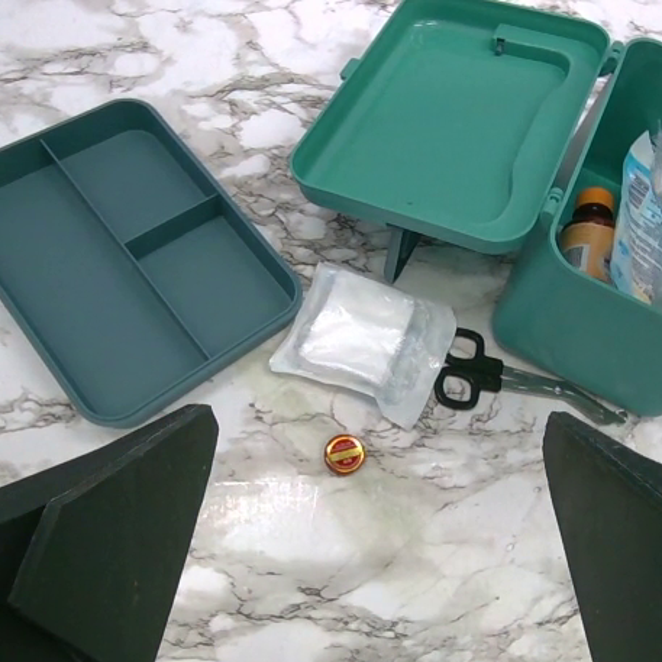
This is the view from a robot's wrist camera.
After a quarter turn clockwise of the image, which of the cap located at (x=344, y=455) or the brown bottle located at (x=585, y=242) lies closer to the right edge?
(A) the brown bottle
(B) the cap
(A) the brown bottle
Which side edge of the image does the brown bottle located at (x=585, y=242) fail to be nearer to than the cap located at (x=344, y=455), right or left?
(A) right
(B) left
(B) left
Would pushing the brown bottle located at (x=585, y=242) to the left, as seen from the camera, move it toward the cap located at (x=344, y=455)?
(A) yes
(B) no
(A) yes
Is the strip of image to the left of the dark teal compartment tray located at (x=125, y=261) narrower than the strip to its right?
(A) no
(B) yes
(B) yes
